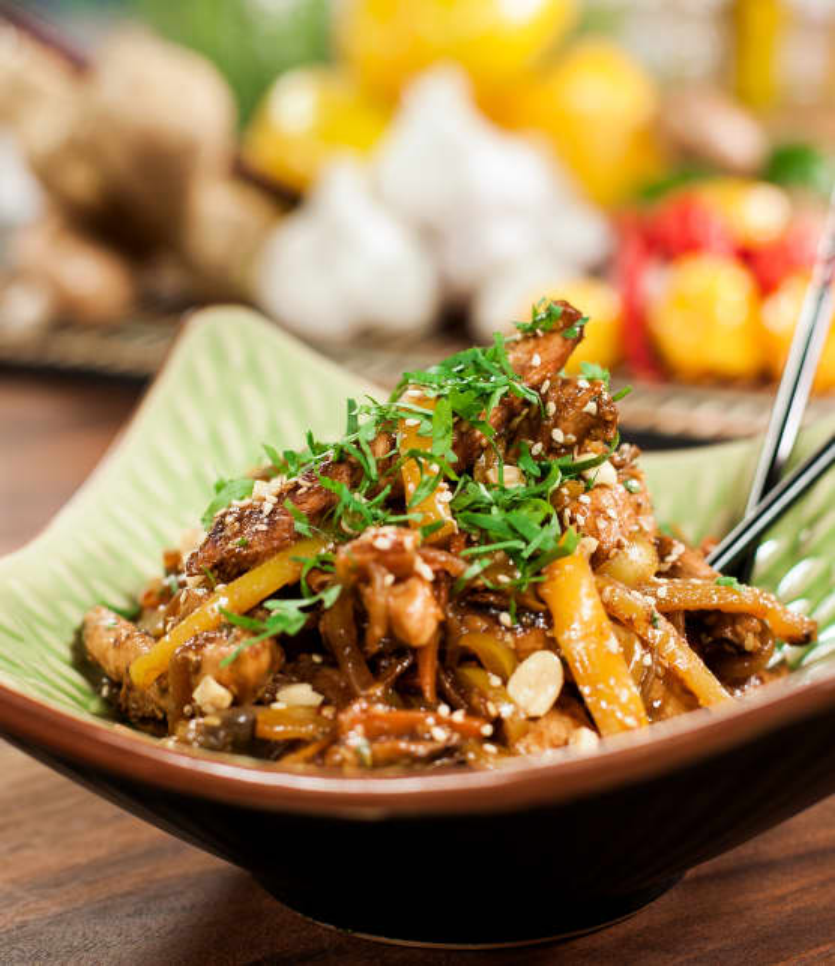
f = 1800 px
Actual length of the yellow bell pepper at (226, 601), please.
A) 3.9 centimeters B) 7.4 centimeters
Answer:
A
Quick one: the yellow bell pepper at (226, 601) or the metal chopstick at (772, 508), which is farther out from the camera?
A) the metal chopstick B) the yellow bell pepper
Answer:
A
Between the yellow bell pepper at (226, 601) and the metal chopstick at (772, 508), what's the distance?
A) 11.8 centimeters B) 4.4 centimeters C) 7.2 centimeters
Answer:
A
